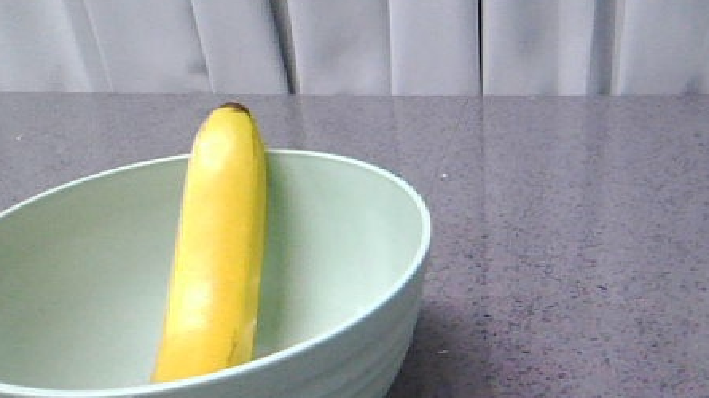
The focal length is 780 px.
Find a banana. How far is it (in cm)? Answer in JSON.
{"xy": [211, 319], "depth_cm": 34.3}
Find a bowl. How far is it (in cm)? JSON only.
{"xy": [37, 316], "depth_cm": 35.8}
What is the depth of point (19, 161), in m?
0.686
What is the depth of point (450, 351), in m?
0.412
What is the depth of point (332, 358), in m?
0.259
